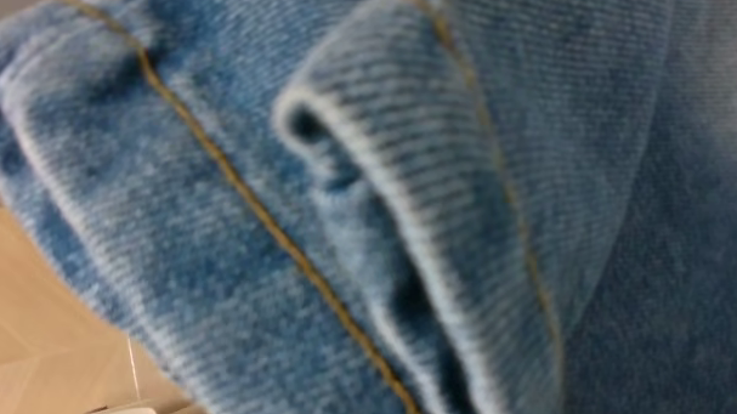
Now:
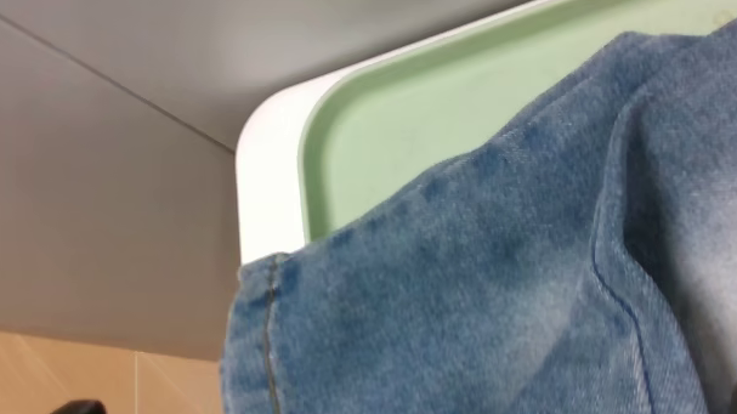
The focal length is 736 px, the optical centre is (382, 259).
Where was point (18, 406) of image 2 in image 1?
[2, 283]
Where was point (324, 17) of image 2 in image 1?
out of view
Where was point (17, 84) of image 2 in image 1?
out of view
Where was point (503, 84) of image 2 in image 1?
out of view
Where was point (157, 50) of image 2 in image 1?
out of view
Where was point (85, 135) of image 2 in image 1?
out of view
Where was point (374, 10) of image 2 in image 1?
out of view
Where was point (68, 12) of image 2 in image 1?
out of view
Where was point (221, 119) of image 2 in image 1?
out of view
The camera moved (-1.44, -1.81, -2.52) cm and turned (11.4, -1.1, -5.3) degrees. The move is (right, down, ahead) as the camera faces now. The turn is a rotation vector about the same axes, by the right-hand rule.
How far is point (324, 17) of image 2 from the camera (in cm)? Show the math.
Same point in image 1: out of view, so can't triangulate
Depth ≈ 29.9 cm
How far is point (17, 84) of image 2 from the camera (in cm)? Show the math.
Same point in image 1: out of view, so can't triangulate
Depth ≈ 31.1 cm
